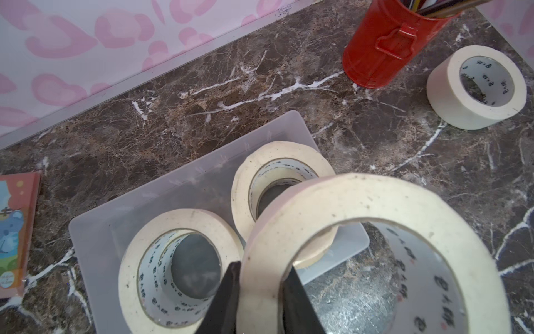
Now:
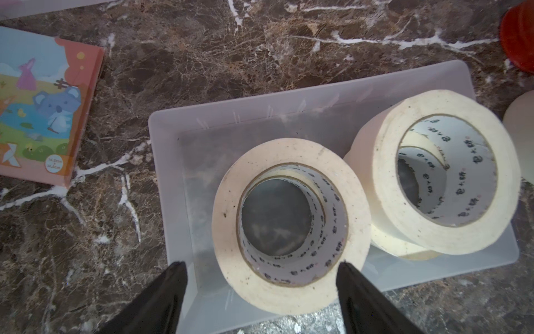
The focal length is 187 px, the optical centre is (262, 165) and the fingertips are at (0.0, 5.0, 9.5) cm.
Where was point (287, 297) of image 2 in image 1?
out of view
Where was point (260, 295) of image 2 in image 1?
out of view
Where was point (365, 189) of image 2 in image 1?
[232, 231]
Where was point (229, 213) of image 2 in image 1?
[131, 283]
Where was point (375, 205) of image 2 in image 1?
[241, 240]
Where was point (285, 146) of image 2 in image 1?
[165, 219]
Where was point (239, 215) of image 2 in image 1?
[143, 280]
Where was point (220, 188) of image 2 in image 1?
[122, 265]
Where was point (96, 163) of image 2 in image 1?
[45, 266]
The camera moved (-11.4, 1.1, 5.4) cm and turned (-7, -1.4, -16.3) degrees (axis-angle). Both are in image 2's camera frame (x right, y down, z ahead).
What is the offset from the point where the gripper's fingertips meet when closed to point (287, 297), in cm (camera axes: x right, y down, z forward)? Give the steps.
In image 1: out of view, so can't triangulate
Estimated depth ≈ 12.8 cm
Right of the camera ≈ 1.8 cm
Down from the camera ≈ 8.4 cm
From the fingertips = (right, down, depth) - fingertips = (1.8, 8.4, 12.8) - (0.0, 5.0, 9.5) = (1.8, 3.4, 3.3) cm
Between the fingers? no
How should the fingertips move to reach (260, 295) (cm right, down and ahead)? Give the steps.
In image 1: out of view, so can't triangulate
Estimated depth ≈ 12.7 cm
Right of the camera ≈ -0.1 cm
Down from the camera ≈ 8.3 cm
From the fingertips = (right, down, depth) - fingertips = (-0.1, 8.3, 12.7) - (0.0, 5.0, 9.5) = (-0.1, 3.3, 3.2) cm
Between the fingers? no
